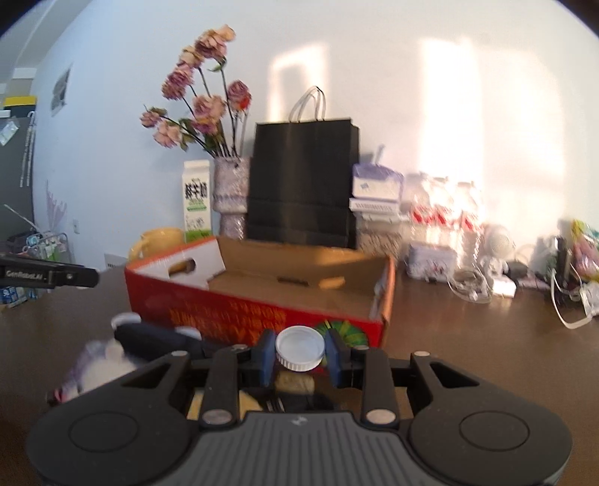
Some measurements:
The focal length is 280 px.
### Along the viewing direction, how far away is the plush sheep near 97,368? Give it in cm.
Roughly 14cm.

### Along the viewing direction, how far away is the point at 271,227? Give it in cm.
Roughly 68cm.

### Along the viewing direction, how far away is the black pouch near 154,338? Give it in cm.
Roughly 20cm.

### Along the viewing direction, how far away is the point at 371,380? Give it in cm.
Roughly 7cm.

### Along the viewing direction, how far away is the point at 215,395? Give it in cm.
Roughly 6cm.

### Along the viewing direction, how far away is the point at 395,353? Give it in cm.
Roughly 30cm.

